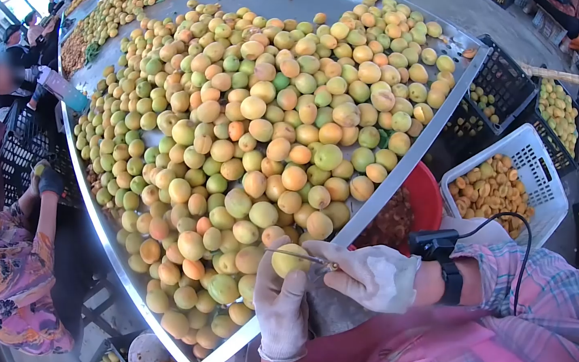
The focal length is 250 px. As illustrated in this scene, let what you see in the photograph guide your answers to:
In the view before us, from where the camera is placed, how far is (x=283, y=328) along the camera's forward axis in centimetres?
24.1

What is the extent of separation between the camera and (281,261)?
0.269m

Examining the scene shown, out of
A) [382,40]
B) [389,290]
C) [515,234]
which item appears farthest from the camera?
[515,234]

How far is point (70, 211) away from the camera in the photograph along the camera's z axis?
889 millimetres

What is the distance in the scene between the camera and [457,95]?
0.422 meters

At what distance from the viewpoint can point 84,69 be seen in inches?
30.82

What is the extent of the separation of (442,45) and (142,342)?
3.924ft

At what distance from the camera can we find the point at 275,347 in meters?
0.243

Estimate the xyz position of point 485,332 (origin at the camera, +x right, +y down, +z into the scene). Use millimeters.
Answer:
(239, 180, 185)

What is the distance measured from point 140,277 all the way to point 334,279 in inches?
16.00

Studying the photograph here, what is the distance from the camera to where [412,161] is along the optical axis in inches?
15.29

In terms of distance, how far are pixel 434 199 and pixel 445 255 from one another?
0.356m

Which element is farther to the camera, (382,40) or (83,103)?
(83,103)

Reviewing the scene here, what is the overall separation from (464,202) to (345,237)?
57.4 centimetres

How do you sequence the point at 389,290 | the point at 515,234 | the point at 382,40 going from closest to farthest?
the point at 389,290
the point at 382,40
the point at 515,234

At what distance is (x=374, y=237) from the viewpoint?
2.218 feet

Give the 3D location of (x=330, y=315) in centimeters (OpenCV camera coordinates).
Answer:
(13.7, 44.1, 72.3)

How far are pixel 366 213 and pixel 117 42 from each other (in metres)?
1.221

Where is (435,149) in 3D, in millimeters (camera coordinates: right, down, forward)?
(551, -124, 818)

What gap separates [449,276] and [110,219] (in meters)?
0.654

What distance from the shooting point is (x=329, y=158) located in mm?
397

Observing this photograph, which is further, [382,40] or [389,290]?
[382,40]
